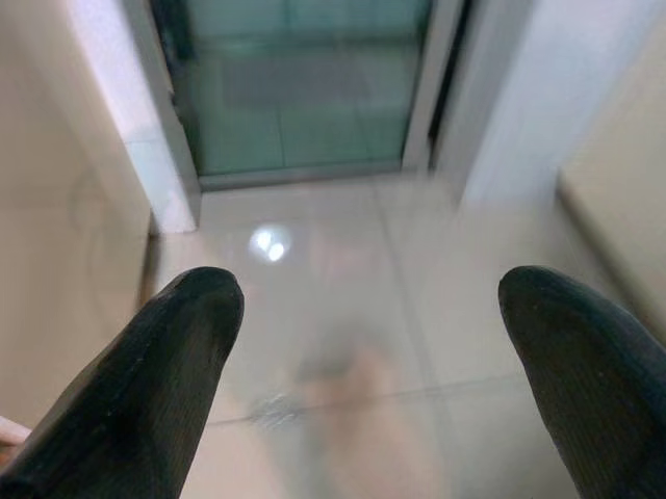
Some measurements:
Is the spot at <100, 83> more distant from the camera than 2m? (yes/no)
No
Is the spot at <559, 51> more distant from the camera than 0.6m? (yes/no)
Yes
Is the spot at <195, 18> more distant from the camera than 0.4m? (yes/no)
Yes
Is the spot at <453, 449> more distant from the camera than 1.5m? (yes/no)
No
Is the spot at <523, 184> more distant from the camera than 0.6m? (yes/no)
Yes
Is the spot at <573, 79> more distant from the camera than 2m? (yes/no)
No
